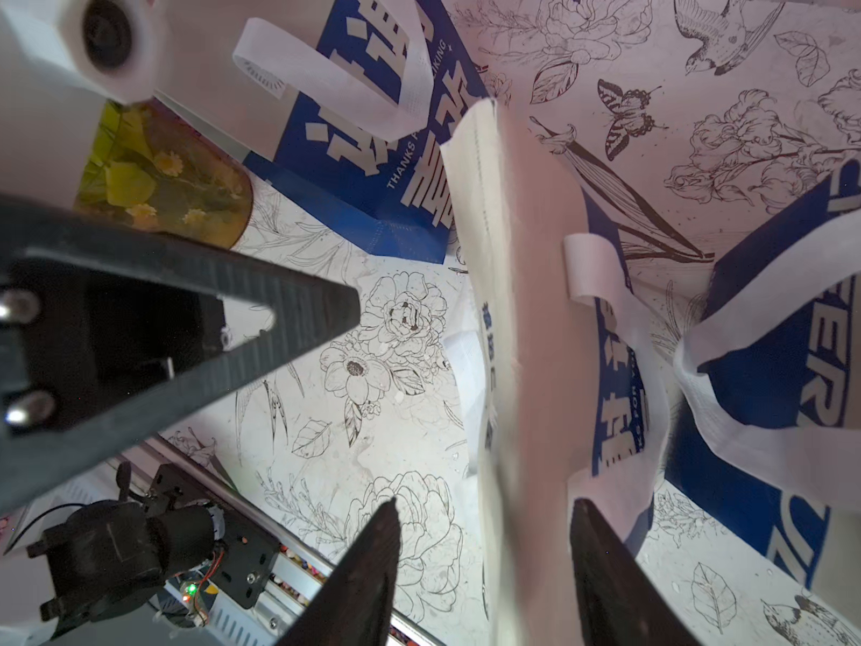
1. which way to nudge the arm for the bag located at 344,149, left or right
left
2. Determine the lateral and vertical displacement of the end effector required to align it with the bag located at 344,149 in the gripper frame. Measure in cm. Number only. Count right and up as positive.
-10.9, 7.1
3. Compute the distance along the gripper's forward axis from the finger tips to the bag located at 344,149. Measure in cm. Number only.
23.6
